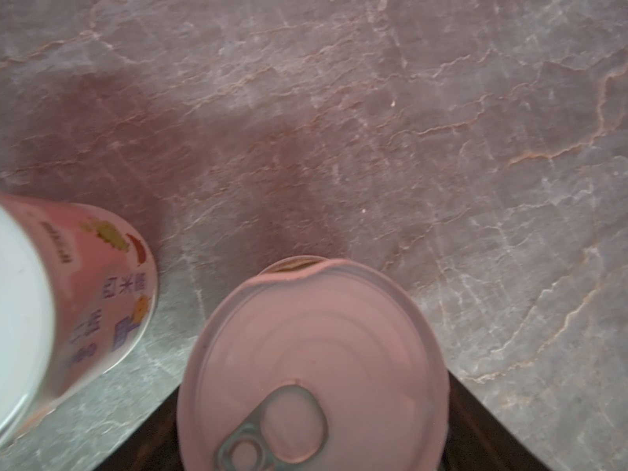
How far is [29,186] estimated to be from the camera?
12.2 centimetres

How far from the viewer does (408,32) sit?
6.21 inches

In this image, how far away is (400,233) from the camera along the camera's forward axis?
14.9 centimetres

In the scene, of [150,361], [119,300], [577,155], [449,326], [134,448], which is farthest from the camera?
[577,155]

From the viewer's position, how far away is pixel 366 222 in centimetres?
14.6

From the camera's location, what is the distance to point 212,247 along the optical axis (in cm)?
13.3

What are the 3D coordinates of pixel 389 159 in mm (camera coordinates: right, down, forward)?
(43, -41, 151)

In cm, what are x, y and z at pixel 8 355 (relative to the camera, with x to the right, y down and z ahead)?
(-7.5, 2.7, 6.6)

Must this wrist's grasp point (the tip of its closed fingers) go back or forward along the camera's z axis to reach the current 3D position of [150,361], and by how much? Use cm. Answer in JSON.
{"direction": "forward", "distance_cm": 3.0}

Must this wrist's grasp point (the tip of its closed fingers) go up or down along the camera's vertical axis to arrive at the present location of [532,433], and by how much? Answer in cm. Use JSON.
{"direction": "down", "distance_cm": 5.8}

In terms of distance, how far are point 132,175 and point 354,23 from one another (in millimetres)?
145

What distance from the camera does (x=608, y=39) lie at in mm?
182

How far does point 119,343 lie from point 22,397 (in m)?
0.038

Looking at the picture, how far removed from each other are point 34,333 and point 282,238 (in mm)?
92

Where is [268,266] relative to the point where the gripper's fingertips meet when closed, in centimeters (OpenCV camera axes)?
(-2.5, -3.4, 4.1)

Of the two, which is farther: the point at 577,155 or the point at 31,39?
the point at 577,155

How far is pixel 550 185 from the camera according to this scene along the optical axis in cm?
16.7

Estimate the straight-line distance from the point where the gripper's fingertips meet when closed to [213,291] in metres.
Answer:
0.067

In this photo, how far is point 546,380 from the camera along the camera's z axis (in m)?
0.157

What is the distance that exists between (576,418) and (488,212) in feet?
0.420

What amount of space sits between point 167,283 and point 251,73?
110 millimetres

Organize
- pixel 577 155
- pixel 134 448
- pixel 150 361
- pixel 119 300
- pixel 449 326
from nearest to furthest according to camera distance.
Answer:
1. pixel 134 448
2. pixel 119 300
3. pixel 150 361
4. pixel 449 326
5. pixel 577 155

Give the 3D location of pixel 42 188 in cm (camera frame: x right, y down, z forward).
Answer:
(-12.6, -2.0, 12.3)

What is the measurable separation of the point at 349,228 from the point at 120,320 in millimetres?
108

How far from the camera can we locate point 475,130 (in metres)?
0.161

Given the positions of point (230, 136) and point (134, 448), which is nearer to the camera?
point (134, 448)
